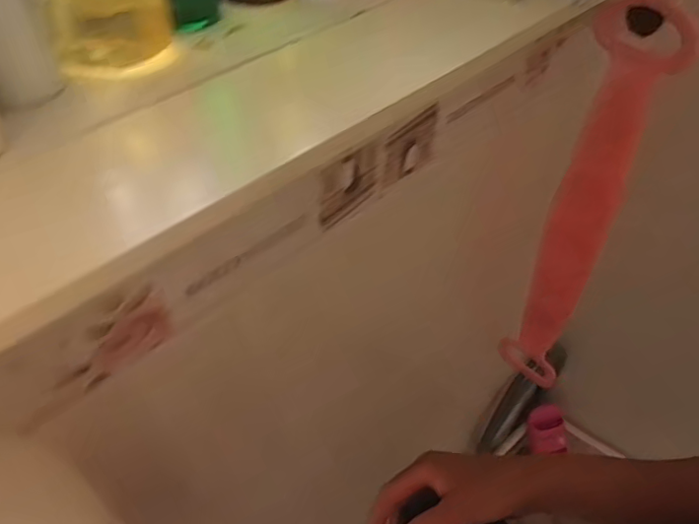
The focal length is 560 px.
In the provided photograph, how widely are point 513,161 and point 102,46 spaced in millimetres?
579

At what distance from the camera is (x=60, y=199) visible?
310mm

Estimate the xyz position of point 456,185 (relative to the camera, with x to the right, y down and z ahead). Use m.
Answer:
(0.171, -0.119, 0.899)

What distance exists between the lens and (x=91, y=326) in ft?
1.144

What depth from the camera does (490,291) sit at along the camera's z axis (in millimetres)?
955

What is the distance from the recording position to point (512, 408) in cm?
107.7

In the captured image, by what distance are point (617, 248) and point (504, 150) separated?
0.203m

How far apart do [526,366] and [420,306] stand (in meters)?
0.225

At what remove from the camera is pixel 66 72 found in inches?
13.36

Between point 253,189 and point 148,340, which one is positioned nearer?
point 253,189

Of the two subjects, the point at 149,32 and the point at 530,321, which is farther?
the point at 530,321

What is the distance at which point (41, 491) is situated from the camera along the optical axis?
0.310m

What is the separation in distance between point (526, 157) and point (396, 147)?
12.79 inches

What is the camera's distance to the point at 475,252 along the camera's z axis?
0.939m

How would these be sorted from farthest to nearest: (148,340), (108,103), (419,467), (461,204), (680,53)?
1. (461,204)
2. (680,53)
3. (419,467)
4. (148,340)
5. (108,103)

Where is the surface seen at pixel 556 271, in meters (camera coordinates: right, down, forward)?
(0.309, 0.016, 0.832)

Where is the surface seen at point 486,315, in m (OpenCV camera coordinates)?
(0.245, 0.098, 0.987)

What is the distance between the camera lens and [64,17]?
33.5 centimetres

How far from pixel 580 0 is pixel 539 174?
388mm

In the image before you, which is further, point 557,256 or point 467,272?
point 467,272

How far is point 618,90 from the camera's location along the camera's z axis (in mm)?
640

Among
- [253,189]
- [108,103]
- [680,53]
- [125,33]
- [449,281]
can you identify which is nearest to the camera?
[253,189]

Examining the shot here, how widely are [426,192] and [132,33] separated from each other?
2.137ft
